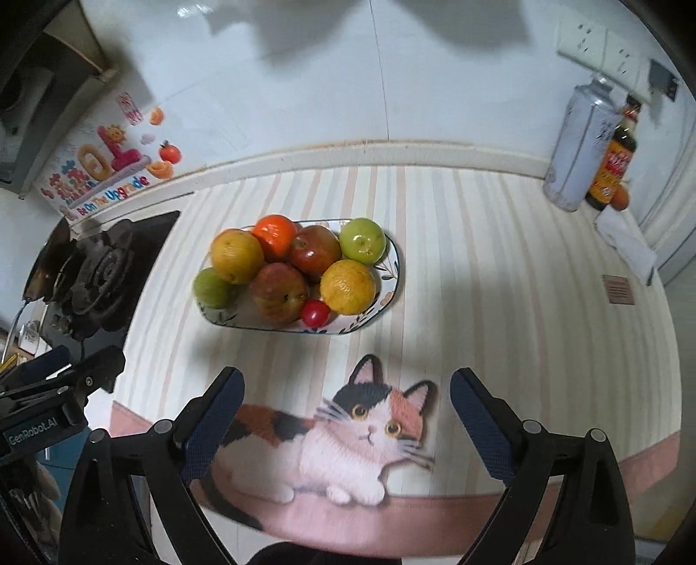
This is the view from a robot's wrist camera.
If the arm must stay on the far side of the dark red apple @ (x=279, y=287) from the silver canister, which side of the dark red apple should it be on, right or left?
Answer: Left
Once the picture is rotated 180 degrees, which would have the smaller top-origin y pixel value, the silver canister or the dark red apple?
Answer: The dark red apple
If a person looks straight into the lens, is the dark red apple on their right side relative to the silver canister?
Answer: Yes
